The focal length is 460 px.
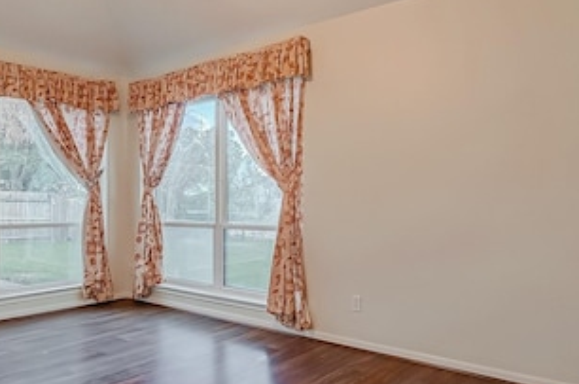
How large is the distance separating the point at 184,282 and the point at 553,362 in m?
3.50

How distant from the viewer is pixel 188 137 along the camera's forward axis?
5010mm

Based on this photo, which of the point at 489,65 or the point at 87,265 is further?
the point at 87,265

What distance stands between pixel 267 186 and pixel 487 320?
2.19 meters

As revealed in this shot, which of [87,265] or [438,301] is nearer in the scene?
[438,301]

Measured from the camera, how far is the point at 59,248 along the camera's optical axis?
4.95 meters

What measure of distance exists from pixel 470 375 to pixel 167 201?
139 inches

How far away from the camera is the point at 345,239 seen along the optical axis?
12.2 feet

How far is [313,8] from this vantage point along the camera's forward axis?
3762 millimetres

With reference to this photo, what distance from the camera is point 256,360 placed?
334 centimetres

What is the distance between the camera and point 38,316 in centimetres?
452

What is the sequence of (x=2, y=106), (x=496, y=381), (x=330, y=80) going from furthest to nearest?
1. (x=2, y=106)
2. (x=330, y=80)
3. (x=496, y=381)

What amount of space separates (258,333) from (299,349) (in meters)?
0.53

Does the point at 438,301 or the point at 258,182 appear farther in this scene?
the point at 258,182

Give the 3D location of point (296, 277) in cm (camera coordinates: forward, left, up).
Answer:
(388, -5, -72)

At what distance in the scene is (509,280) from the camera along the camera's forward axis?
3.01m

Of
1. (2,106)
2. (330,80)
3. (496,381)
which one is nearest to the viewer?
(496,381)

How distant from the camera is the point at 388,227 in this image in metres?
3.51

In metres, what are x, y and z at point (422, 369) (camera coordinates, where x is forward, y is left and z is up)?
(3.19, -0.91, -1.23)

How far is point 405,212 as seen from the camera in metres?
3.44

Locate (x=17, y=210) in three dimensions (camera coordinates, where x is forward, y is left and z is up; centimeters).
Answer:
(462, 275, -20)

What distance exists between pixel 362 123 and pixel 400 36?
27.0 inches

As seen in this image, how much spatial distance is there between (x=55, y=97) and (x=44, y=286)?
196cm
